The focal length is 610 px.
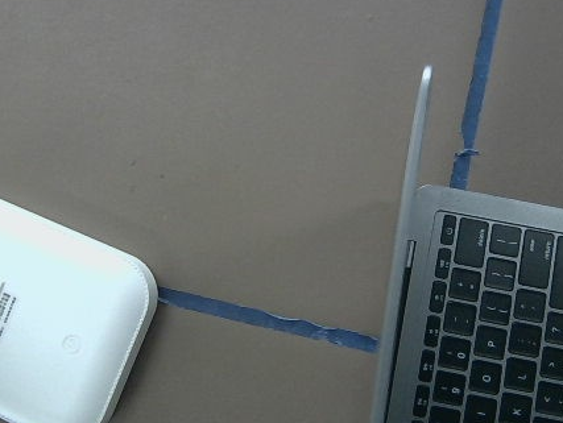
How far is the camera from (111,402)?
38.5cm

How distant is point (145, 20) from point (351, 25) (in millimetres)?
141

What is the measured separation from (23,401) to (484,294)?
0.280 metres

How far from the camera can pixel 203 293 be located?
15.49 inches

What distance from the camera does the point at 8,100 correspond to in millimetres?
432

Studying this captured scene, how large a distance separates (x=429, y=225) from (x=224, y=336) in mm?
150

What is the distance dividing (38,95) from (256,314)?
0.213 m

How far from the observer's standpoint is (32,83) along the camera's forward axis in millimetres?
430

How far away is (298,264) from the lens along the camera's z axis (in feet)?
1.259

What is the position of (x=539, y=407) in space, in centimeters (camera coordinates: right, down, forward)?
(12.6, 9.6, 29.7)

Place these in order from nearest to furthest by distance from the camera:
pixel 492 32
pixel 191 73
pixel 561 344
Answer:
pixel 561 344, pixel 492 32, pixel 191 73

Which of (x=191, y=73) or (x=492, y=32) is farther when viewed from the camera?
(x=191, y=73)

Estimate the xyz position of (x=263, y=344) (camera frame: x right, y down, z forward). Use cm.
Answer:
(-1.1, 8.2, 38.3)

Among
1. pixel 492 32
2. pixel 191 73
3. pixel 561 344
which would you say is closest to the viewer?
pixel 561 344

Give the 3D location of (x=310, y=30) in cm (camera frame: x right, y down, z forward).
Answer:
(1.9, -11.9, 39.9)

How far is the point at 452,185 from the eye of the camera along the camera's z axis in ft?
1.219

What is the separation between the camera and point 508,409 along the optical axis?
29.9 centimetres

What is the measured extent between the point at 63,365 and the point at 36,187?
12.1cm

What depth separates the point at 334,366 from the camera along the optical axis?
0.373 metres

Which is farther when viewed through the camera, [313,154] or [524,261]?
[313,154]

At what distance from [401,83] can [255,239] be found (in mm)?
136

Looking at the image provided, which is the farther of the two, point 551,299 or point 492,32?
point 492,32

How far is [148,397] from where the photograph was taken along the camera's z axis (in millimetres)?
393
